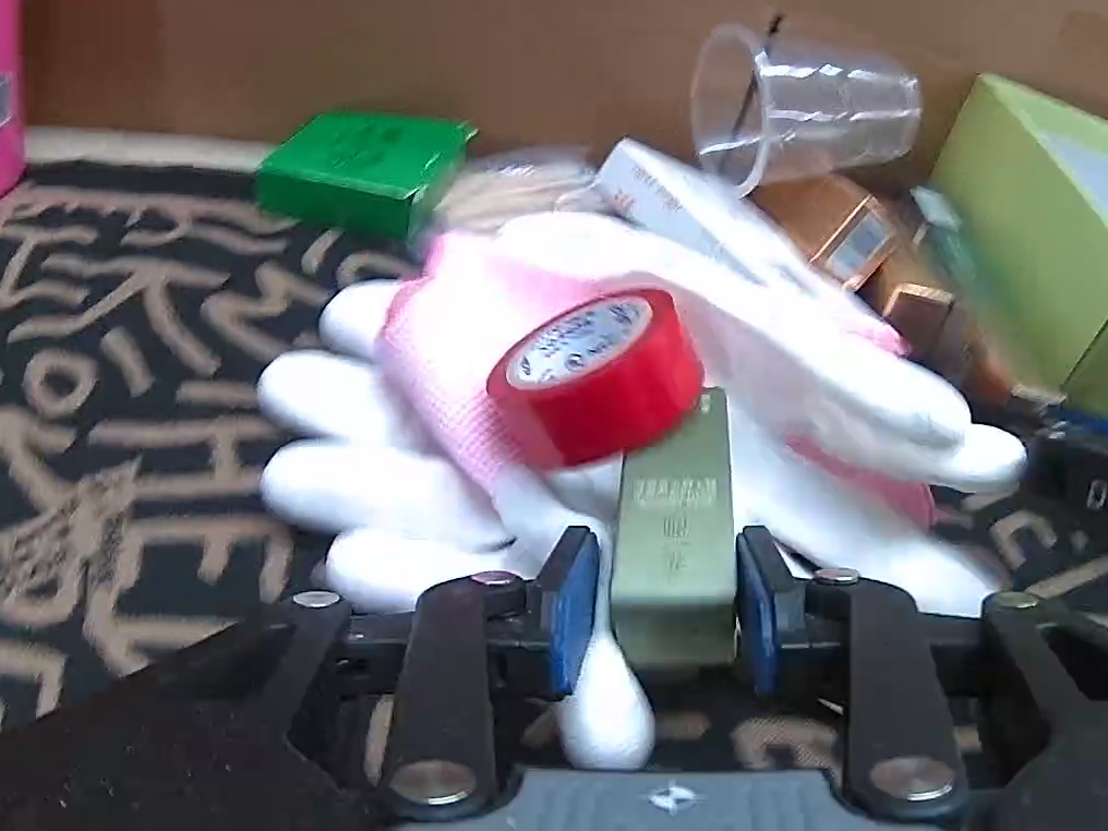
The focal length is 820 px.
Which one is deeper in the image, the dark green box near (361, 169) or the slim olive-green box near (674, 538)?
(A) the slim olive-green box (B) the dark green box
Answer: (B) the dark green box
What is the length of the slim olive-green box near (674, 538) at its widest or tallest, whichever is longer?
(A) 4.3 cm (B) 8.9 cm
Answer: (A) 4.3 cm
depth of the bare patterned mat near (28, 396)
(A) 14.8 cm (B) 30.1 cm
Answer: (A) 14.8 cm
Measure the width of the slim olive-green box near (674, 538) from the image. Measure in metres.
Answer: 0.020 m.
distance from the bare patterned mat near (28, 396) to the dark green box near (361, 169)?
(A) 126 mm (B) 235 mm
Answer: (A) 126 mm
